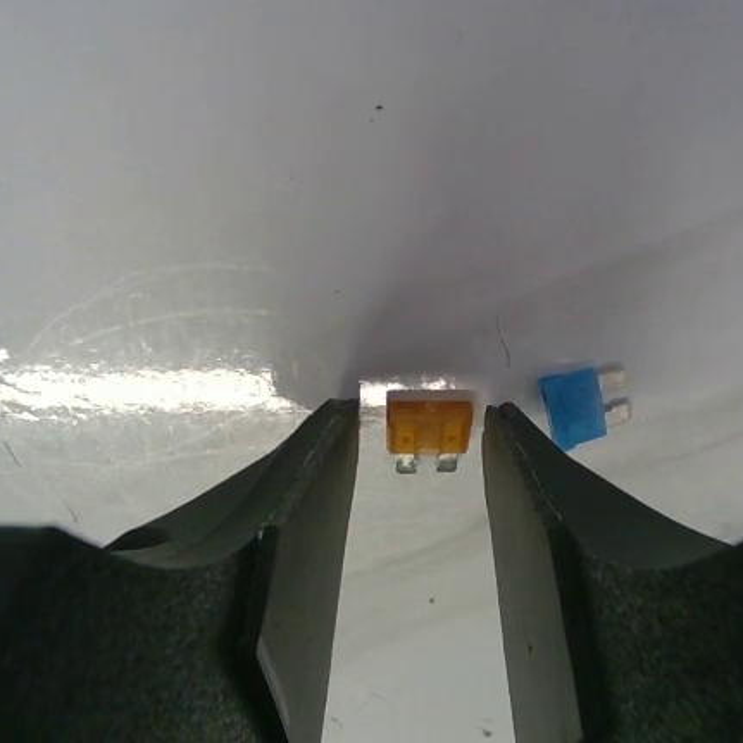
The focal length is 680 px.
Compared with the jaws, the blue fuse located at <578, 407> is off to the right.
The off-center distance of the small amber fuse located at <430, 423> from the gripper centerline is 0.2 inches right.
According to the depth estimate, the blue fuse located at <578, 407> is 5.9 inches from the camera.
